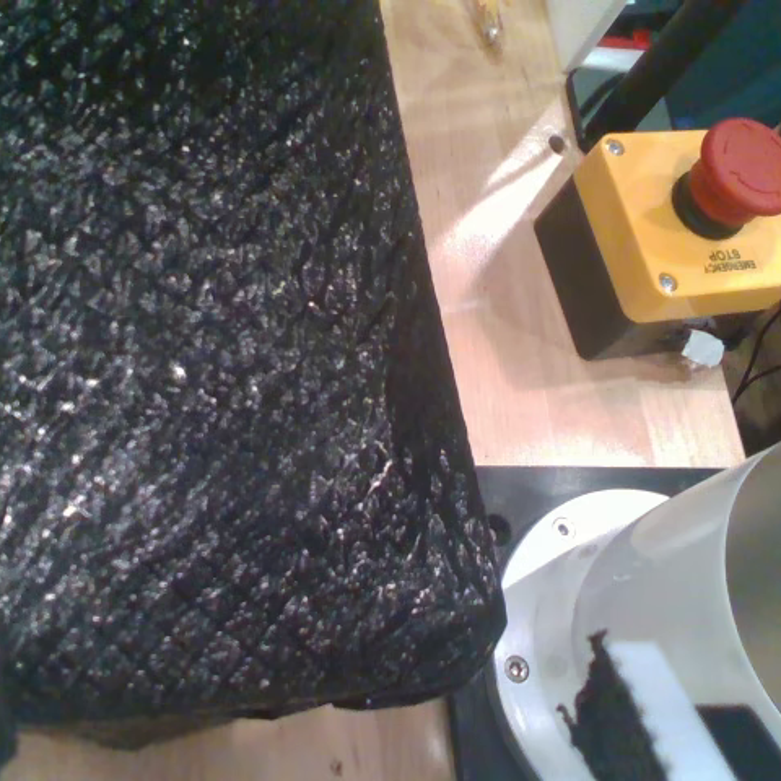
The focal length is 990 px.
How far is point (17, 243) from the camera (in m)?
0.253
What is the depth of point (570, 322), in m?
0.400
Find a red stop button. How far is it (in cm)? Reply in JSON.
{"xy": [746, 178], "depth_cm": 33.9}
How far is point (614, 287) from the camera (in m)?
0.368
